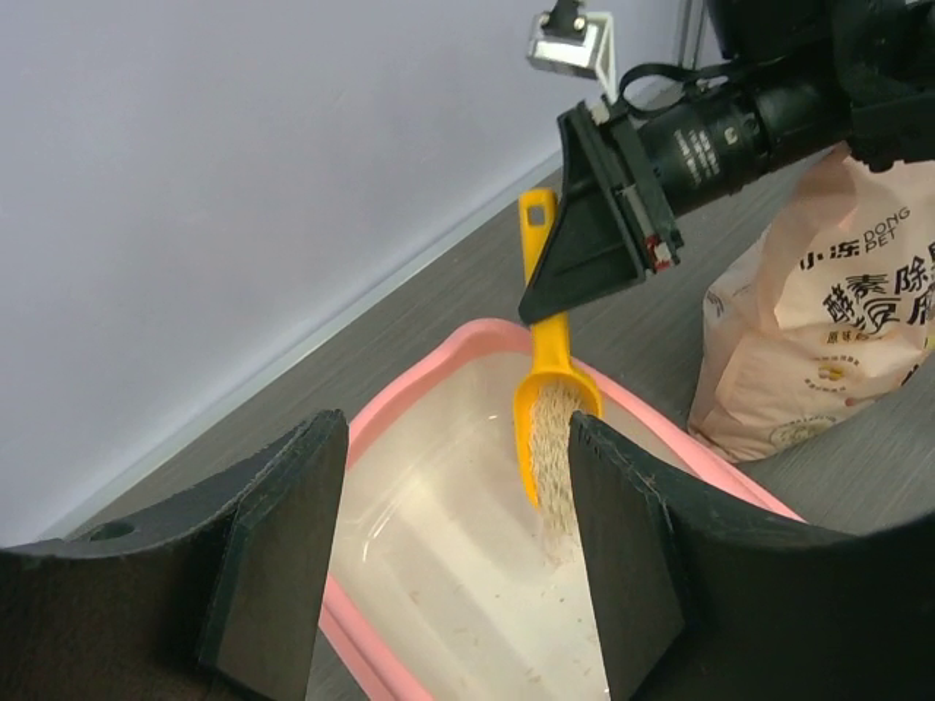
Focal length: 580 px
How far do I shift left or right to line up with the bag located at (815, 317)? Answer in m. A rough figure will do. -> 0.22m right
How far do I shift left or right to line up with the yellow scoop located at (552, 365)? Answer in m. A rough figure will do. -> 0.06m right
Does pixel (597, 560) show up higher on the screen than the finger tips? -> no
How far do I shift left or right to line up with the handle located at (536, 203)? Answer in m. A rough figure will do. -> 0.05m right
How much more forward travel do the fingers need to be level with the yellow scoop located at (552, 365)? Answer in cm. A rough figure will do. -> 15cm
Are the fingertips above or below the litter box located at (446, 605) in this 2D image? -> above
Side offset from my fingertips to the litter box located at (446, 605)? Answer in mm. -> 15mm left
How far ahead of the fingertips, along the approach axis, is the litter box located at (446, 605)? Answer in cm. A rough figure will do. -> 6cm
